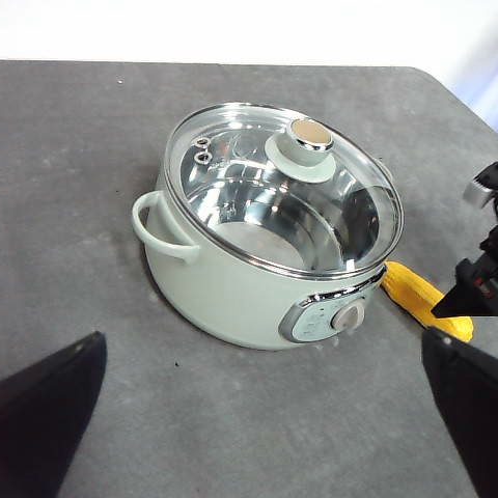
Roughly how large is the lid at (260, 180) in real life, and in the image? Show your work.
Physical size ≈ 23.1 cm
Opposite edges: (171, 136), (394, 247)
Apparent size = √((394 − 171)² + (247 − 136)²) = 249 px
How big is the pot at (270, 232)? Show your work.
Physical size ≈ 22.1 cm
Opposite edges: (159, 175), (378, 284)
Apparent size = √((378 − 159)² + (284 − 175)²) = 245 px
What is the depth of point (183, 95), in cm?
74.7
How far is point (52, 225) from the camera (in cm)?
50.7
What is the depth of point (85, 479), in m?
0.361
